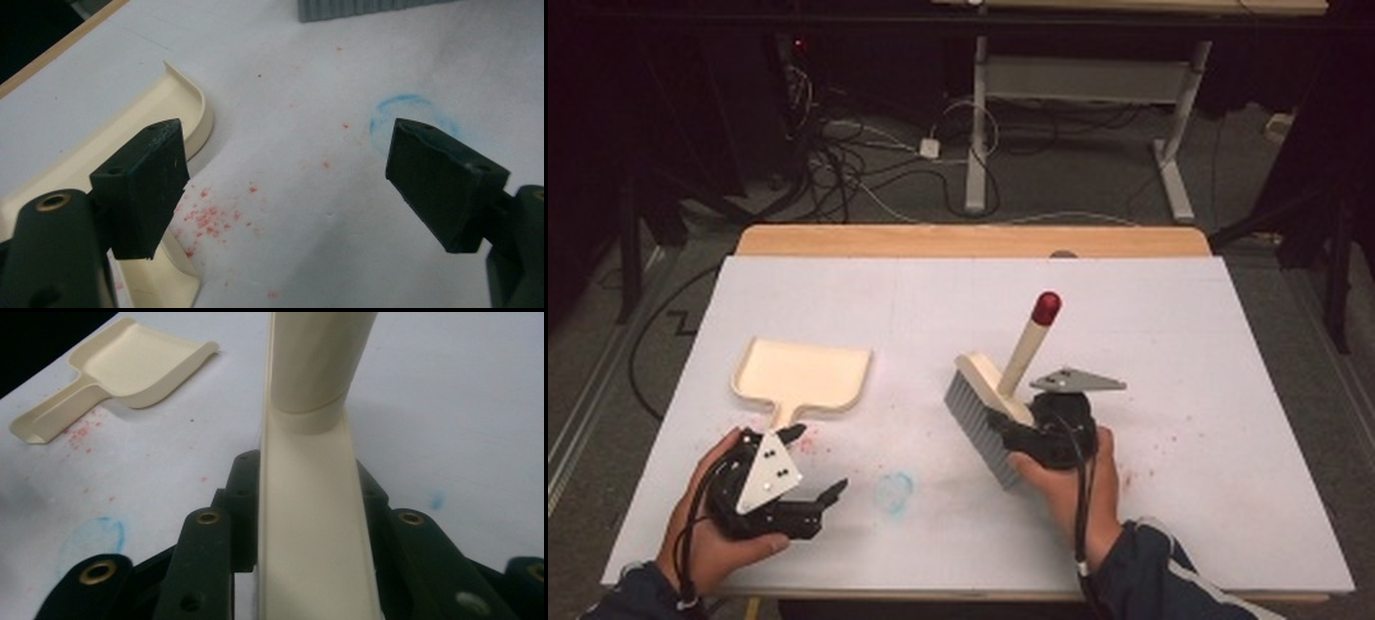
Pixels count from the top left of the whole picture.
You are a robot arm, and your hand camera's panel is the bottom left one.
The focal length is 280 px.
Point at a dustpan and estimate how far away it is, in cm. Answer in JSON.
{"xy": [135, 366], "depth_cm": 30.3}
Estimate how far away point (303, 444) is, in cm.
8.9
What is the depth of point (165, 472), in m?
0.202
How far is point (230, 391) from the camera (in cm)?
23.7
